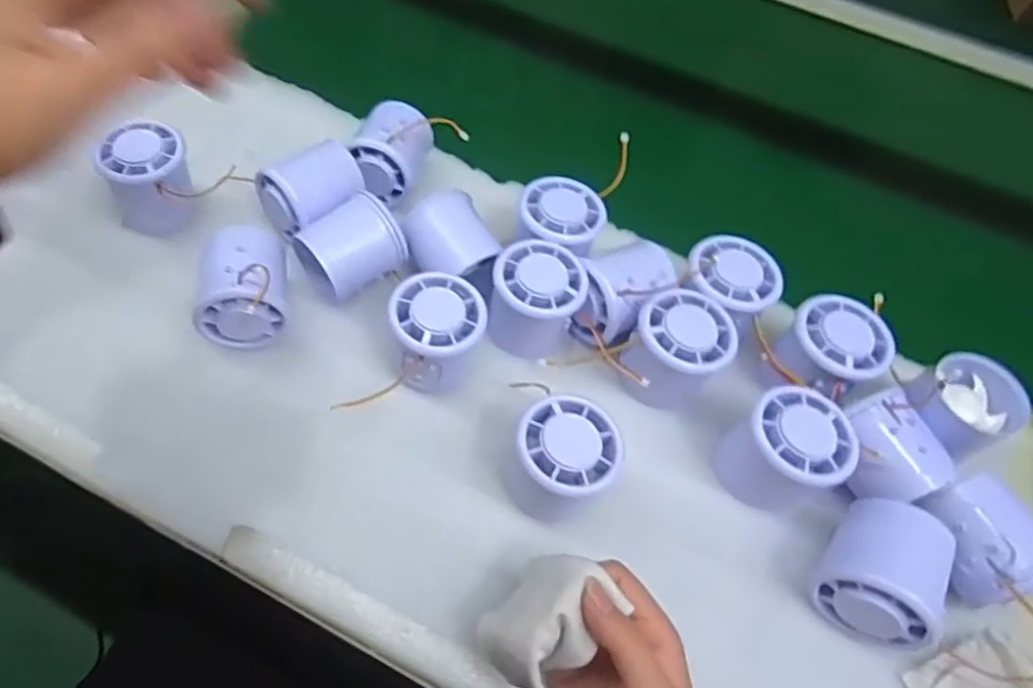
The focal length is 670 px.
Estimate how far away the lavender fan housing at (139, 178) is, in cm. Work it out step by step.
Endpoints: (144, 120), (144, 235)
True size ~ 7.8 cm
Size in the image = 235 - 120 = 115 px
Depth = focal length * true size / size in the image = 670 * 7.8 / 115 = 45.4 cm
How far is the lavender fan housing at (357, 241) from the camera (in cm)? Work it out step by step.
Endpoints: (309, 275), (397, 220)
True size ~ 6.8 cm
Size in the image = sqrt((397 - 309)**2 + (275 - 220)**2) = 104 px
Depth = focal length * true size / size in the image = 670 * 6.8 / 104 = 43.8 cm
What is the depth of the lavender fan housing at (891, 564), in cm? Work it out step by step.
Endpoints: (884, 499), (884, 645)
True size ~ 7.8 cm
Size in the image = 645 - 499 = 146 px
Depth = focal length * true size / size in the image = 670 * 7.8 / 146 = 35.8 cm
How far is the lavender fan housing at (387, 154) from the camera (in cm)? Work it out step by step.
Endpoints: (414, 107), (369, 192)
True size ~ 6.8 cm
Size in the image = sqrt((414 - 369)**2 + (192 - 107)**2) = 96 px
Depth = focal length * true size / size in the image = 670 * 6.8 / 96 = 47.5 cm
